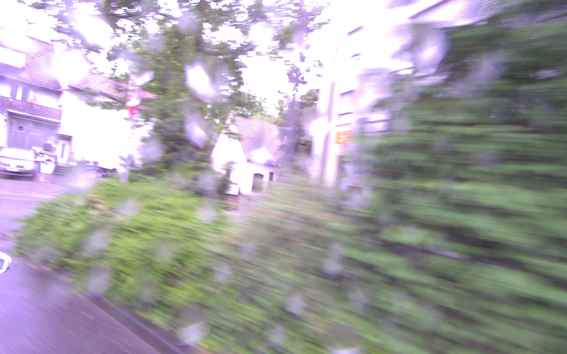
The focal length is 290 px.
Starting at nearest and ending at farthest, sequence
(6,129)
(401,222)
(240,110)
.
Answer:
(401,222)
(240,110)
(6,129)

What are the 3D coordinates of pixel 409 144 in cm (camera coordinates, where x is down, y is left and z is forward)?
(-25, -82, 192)

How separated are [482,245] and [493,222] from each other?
0.19m

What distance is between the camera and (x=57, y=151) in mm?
25991

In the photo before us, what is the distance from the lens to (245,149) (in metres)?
35.3

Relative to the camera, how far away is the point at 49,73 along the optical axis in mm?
25728

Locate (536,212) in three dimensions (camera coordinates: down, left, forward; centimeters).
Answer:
(13, -122, 142)

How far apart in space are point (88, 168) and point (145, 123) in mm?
20338

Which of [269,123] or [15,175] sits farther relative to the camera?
[269,123]

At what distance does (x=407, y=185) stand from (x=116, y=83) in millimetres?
7566

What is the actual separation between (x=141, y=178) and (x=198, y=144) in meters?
1.45

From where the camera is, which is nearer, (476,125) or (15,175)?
(476,125)

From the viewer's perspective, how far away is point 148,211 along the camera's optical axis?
3890 millimetres

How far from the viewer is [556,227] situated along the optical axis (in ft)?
4.54

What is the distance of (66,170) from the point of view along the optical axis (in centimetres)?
2384

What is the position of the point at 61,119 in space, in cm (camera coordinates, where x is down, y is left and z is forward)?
(-533, 1905, 2484)

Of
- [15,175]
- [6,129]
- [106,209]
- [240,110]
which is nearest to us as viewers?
[106,209]

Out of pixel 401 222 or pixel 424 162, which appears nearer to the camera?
pixel 424 162

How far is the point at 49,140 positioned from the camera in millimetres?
25126

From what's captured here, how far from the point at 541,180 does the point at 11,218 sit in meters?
9.89

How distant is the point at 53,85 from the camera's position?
2514 cm

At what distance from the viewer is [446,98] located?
6.41ft

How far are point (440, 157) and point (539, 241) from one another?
2.24 feet
